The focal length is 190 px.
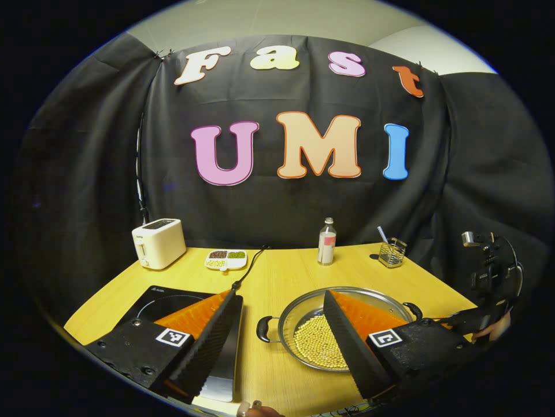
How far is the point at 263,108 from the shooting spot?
0.638 metres

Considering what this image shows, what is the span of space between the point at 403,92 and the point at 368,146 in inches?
17.31

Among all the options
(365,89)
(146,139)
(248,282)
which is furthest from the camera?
(146,139)

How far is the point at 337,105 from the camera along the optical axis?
2.003ft

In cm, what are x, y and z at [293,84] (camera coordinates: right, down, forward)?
(6.2, -58.2, 60.3)

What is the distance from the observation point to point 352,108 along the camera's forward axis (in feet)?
1.988

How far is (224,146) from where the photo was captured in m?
0.690

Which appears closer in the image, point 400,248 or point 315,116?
point 400,248

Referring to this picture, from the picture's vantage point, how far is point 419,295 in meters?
0.343

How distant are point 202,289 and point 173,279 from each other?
0.126m

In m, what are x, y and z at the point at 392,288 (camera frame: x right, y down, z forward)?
(0.331, 0.261, 0.408)

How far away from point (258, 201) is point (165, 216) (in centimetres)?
47.2

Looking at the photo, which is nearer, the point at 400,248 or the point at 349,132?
the point at 400,248

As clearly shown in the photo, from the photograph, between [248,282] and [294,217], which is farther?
[294,217]

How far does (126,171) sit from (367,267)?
1.071 m

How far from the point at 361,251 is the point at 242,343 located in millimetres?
604

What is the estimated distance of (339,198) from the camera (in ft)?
2.305

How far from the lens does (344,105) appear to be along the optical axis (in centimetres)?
60.8

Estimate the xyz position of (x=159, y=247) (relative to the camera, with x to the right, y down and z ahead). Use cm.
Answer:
(-40.9, 14.8, 53.1)

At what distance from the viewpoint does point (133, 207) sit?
0.667 m

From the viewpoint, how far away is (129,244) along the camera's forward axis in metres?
0.617

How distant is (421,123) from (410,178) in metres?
0.335

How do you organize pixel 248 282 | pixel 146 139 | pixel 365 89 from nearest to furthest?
1. pixel 248 282
2. pixel 365 89
3. pixel 146 139
